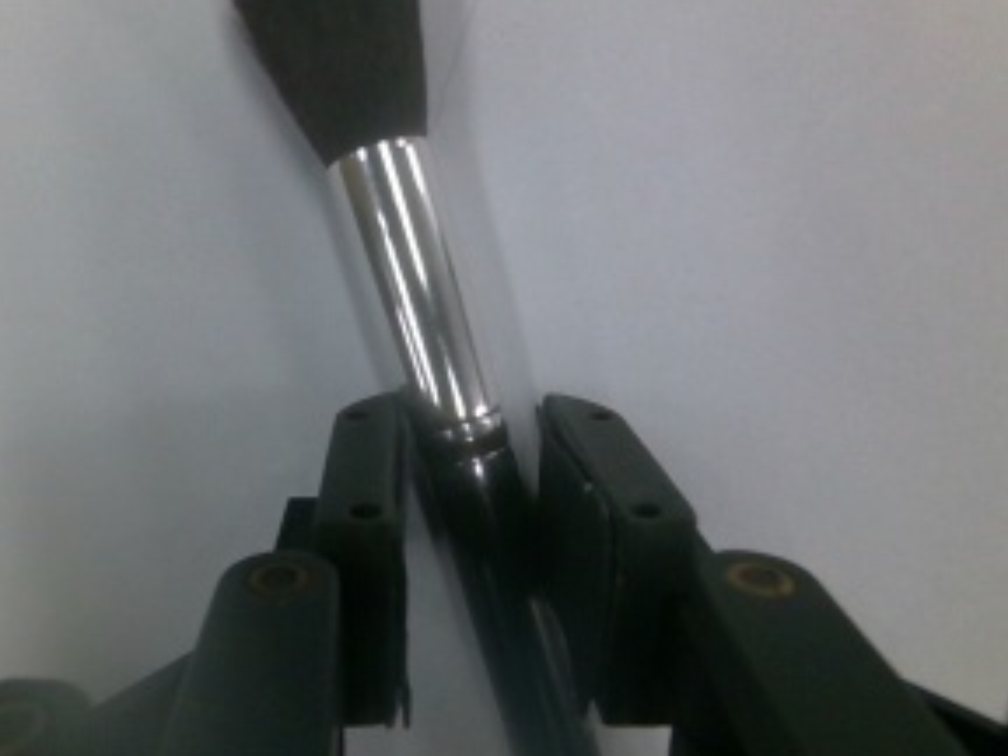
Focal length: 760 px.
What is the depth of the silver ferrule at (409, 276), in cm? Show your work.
Actual size ~ 3.5 cm
Opposite edges: (373, 144), (454, 441)
Size in the image = sqrt((454 - 373)**2 + (441 - 144)**2) = 308 px
Depth = focal length * actual size / size in the image = 760 * 3.5 / 308 = 8.6 cm
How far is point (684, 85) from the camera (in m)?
0.104
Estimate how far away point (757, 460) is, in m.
0.107
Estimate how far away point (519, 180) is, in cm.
10.5
